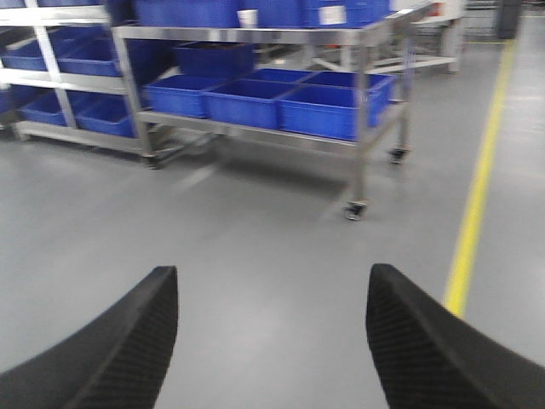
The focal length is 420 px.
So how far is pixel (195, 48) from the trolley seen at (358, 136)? Best guess: 1.31 meters.
